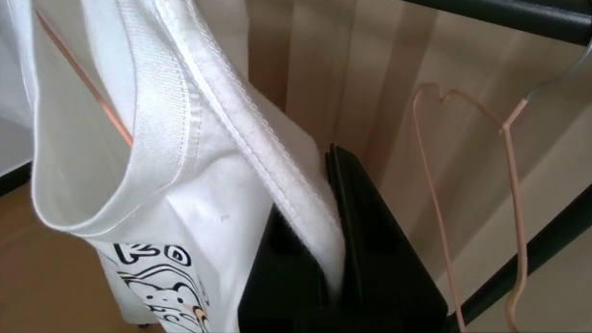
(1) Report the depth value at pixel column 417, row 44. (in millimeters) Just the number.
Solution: 465
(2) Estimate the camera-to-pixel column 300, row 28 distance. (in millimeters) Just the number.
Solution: 559
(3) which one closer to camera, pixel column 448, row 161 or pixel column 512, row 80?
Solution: pixel column 512, row 80
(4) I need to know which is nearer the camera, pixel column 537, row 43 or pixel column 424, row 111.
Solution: pixel column 537, row 43
